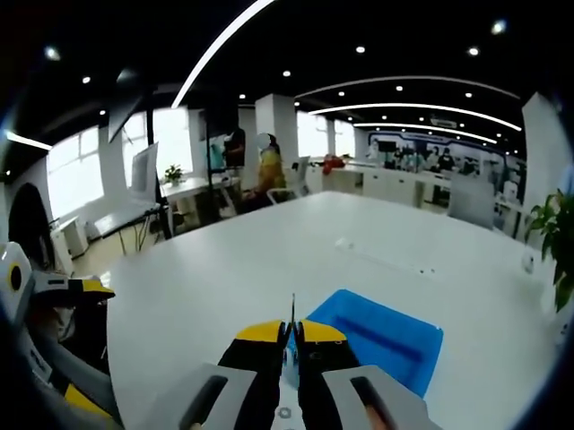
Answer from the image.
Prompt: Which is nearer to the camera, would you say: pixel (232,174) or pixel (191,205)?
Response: pixel (232,174)

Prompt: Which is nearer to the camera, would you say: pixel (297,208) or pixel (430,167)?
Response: pixel (297,208)

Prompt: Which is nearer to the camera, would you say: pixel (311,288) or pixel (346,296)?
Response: pixel (346,296)

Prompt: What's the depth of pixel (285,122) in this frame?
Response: about 3.76m

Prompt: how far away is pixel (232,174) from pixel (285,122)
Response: about 2.38m

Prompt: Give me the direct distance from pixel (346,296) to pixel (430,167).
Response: about 5.32m

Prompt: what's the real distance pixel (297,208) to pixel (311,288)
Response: about 0.53m

